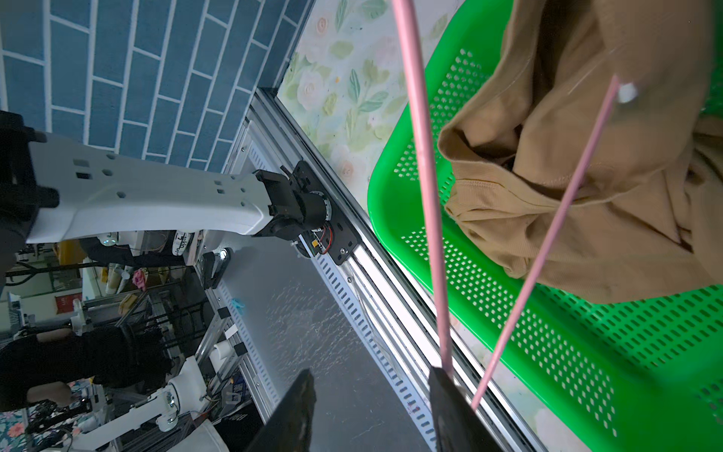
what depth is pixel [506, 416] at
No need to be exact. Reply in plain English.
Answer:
Roughly 0.33 metres from the viewpoint.
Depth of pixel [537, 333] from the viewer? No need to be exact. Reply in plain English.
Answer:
Somewhere near 0.27 metres.
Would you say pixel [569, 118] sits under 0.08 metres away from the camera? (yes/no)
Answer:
no
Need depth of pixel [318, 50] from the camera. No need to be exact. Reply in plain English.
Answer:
Maybe 0.45 metres.
